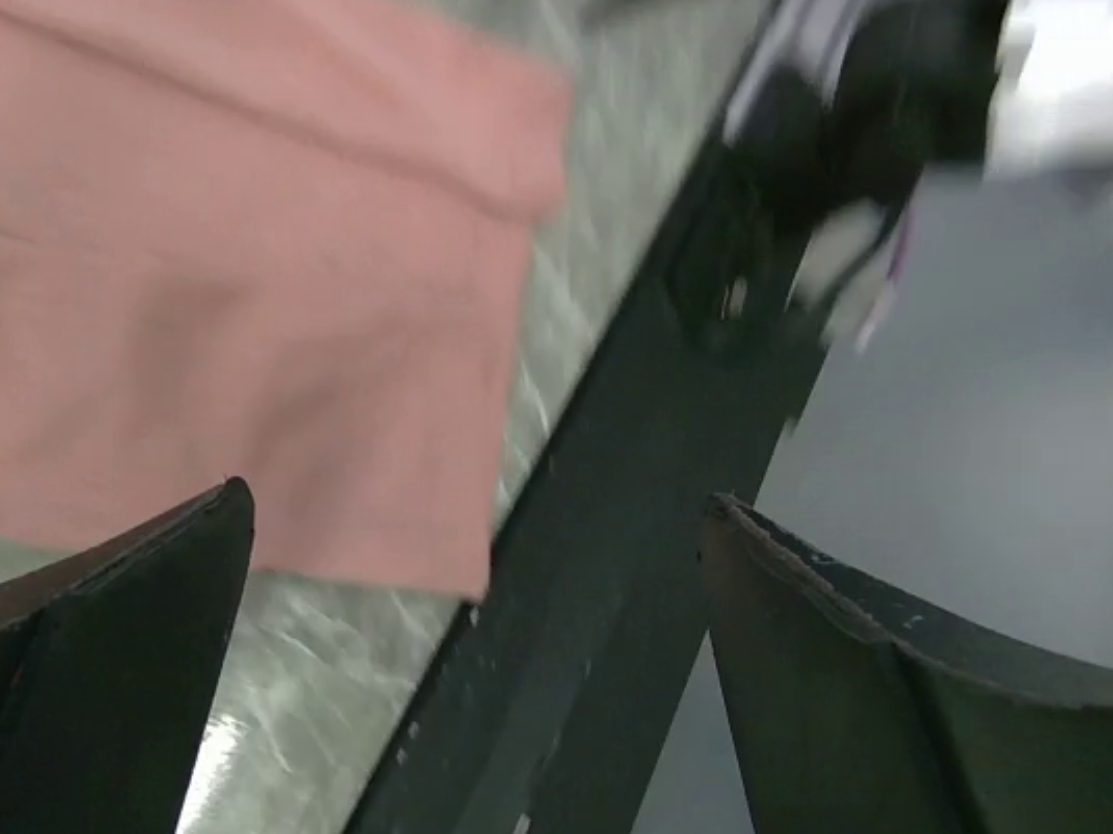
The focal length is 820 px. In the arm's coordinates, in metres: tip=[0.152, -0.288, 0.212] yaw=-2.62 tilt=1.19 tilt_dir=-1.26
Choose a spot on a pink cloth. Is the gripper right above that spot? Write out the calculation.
Pink cloth: pixel (196, 202)
Going straight down, the gripper lands at: (257, 566)
Offset right in the picture ~ -0.039 m
Offset up in the picture ~ 0.143 m
Picture right, in the arm's axes = (cos(yaw), sin(yaw)) = (cos(-2.62), sin(-2.62)) = (-0.867, -0.498)
Picture up, in the arm's axes = (-sin(yaw), cos(yaw)) = (0.498, -0.867)
Move = offset right * picture right + offset up * picture up = -0.039 * (-0.867, -0.498) + 0.143 * (0.498, -0.867) = (0.105, -0.105) m
Goal = tip + move = (0.152, -0.288) + (0.105, -0.105) = (0.257, -0.393) m
Length of the move = sqrt(0.105**2 + (-0.105)**2) = 0.148 m
Lined up (within 0.02 m)? 0.148 >= 0.02, so no
